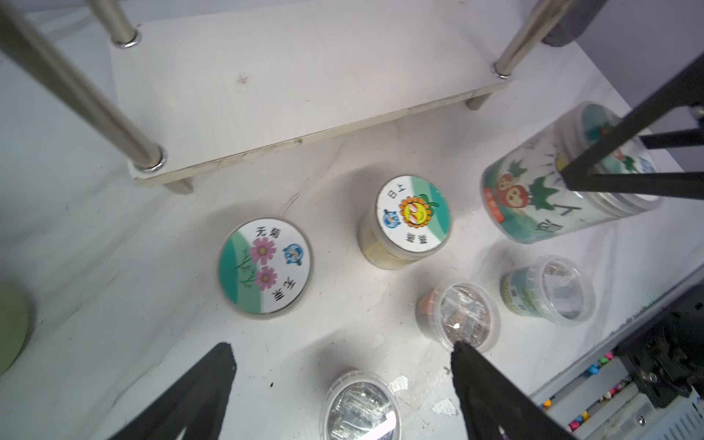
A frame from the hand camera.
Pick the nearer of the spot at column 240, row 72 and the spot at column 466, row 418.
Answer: The spot at column 466, row 418
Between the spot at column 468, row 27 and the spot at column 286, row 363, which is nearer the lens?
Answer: The spot at column 286, row 363
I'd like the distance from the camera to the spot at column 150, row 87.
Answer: 271 mm
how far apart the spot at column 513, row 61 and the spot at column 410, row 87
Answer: 148 mm
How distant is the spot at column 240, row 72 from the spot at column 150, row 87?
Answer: 96 mm
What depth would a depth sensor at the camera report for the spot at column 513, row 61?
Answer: 335 mm
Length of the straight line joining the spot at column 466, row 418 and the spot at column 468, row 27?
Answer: 471 mm
